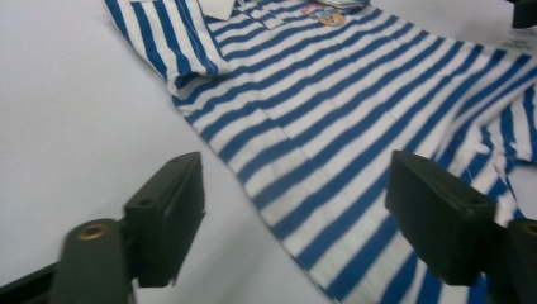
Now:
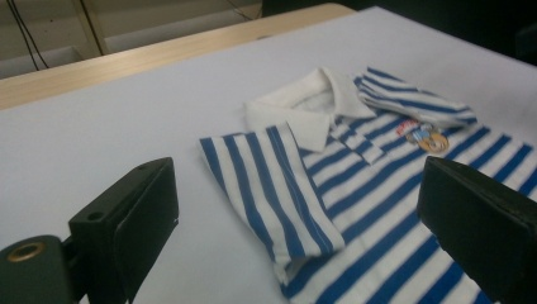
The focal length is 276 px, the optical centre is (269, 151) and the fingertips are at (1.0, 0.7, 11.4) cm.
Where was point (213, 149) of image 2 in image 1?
[118, 7]
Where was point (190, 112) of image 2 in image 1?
out of view
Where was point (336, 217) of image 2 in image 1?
[230, 60]
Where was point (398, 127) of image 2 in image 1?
[303, 8]
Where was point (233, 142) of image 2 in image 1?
[140, 5]
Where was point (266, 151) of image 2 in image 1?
[172, 13]
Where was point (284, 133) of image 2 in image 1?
[190, 1]
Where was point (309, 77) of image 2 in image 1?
out of view
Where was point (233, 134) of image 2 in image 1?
[141, 1]
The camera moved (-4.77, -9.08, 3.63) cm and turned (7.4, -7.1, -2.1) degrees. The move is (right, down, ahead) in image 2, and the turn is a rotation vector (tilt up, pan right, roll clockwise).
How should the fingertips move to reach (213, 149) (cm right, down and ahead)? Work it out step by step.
Match in image 1: (118, 7)
Lens distortion: small
Without the rotation = (118, 7) rotated by (-7.4, 7.1, 2.1) degrees = (171, 52)
Disparity in y = 52 − 149 = -97 px
Pixels from centre = 52 − 151 = -99 px
Depth = (focal length × move down − pixels from centre × move ahead) / disparity = (276 × (-9.08) − (-99) × 3.63) / (-97) = (-2506.08 − (-359.37)) / (-97) = -2146.71 / (-97) = 22.1 cm
Right of the camera = (x − centre x) × depth / focal length = (213 − 269) × 22.1 / 276 = -4.5 cm
Down from the camera = (y − centre y) × depth / focal length = (149 − 151) × 22.1 / 276 = -0.2 cm
From the fingertips = (right, down, depth) − fingertips = (-4.5, -0.2, 22.1) − (1.0, 0.7, 11.4) = (-5.5, -0.9, 10.7) cm
Between the fingers? no
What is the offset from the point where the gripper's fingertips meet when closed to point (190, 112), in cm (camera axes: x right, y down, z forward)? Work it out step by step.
Match in image 1: out of view, so can't triangulate
Depth ≈ 26.5 cm
Right of the camera = (x − centre x) × depth / focal length = (190 − 269) × 26.5 / 276 = -7.6 cm
Down from the camera = (y − centre y) × depth / focal length = (112 − 151) × 26.5 / 276 = -3.7 cm
From the fingertips = (right, down, depth) − fingertips = (-7.6, -3.7, 26.5) − (1.0, 0.7, 11.4) = (-8.6, -4.4, 15.1) cm
Between the fingers? no
